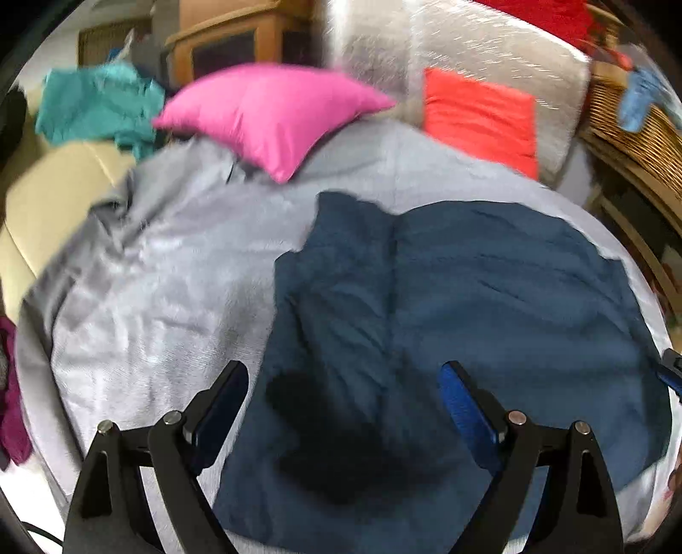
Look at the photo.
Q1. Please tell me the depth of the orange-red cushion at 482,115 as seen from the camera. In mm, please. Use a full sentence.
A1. From where the picture was taken, the orange-red cushion at 482,115 is about 566mm away.

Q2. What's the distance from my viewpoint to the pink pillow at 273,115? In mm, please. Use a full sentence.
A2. In camera coordinates, the pink pillow at 273,115 has a depth of 318mm.

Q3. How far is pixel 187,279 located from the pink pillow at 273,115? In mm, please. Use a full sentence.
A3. Between pixel 187,279 and the pink pillow at 273,115, the distance is 268mm.

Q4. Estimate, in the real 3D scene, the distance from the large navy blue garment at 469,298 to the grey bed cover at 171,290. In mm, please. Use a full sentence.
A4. The straight-line distance between the large navy blue garment at 469,298 and the grey bed cover at 171,290 is 286mm.

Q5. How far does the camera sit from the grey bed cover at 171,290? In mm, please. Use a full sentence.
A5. The grey bed cover at 171,290 has a depth from the camera of 245mm.

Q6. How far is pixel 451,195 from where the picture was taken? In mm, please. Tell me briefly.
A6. Pixel 451,195 has a depth from the camera of 399mm.

